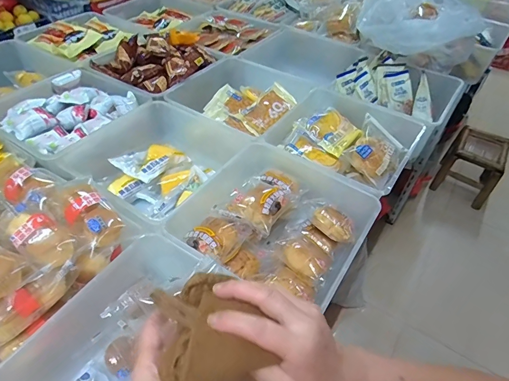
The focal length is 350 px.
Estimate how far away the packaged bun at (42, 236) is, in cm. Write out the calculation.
Edge pixels: (2, 214), (72, 257)
Real size ≈ 11.7 cm
Size in the image = √((72 - 2)² + (257 - 214)²) = 82 px
Depth = focal length × real size / size in the image = 350 × 11.7 / 82 = 49.9 cm
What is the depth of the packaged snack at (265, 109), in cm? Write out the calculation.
Edge pixels: (245, 127), (287, 91)
Real size ≈ 14.6 cm
Size in the image = √((287 - 245)² + (127 - 91)²) = 55 px
Depth = focal length × real size / size in the image = 350 × 14.6 / 55 = 92.9 cm
